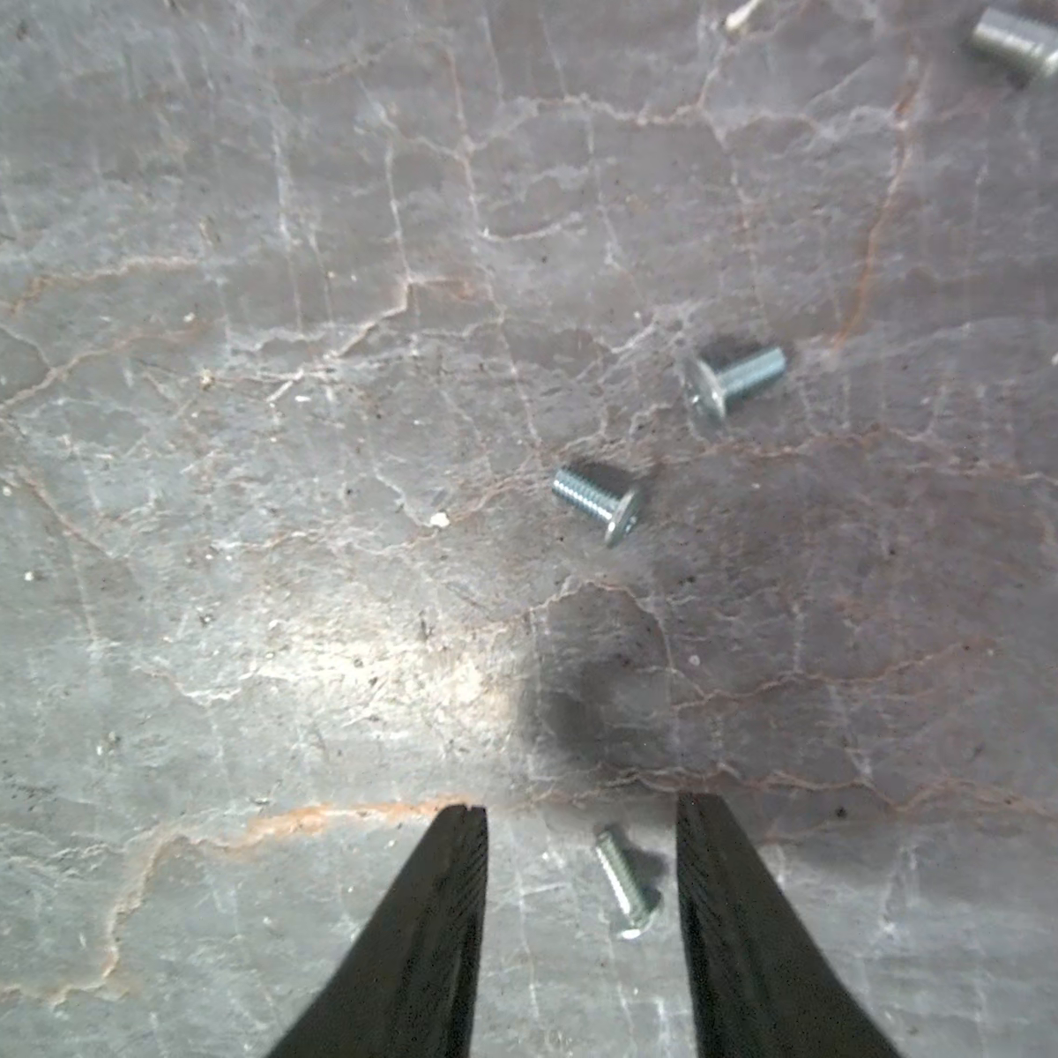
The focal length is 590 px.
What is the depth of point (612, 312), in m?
0.105
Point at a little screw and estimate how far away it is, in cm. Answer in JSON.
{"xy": [637, 905], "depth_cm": 12.0}
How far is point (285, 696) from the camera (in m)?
0.123
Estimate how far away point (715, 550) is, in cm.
10.9
